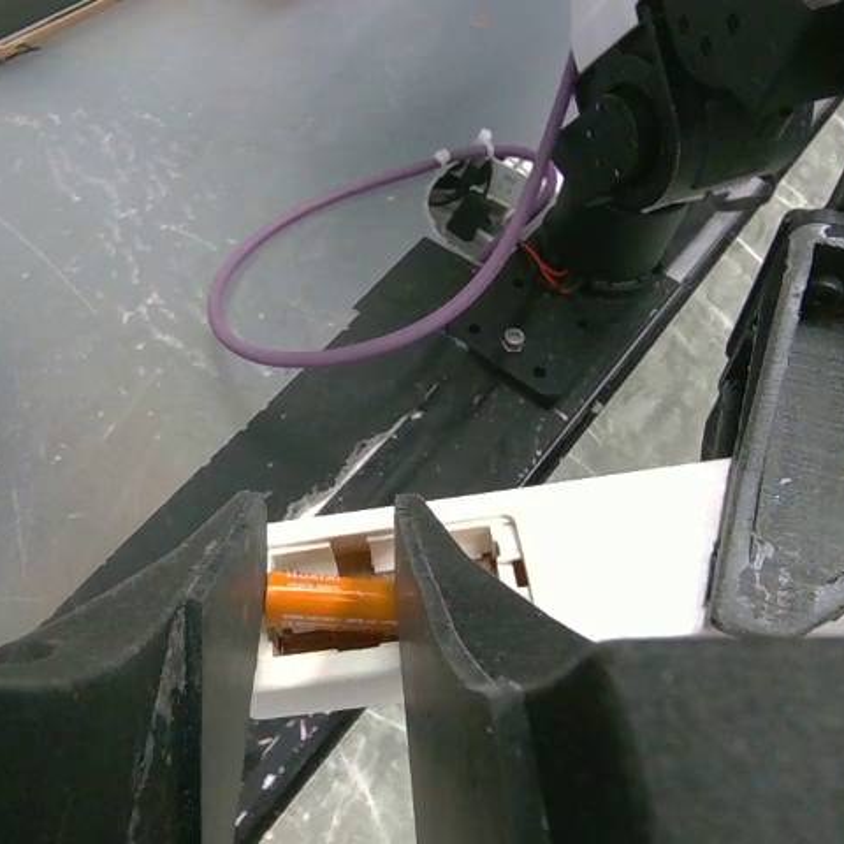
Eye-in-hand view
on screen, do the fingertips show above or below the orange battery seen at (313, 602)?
above

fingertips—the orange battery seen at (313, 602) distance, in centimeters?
approx 1.7 cm

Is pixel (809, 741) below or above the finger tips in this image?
below

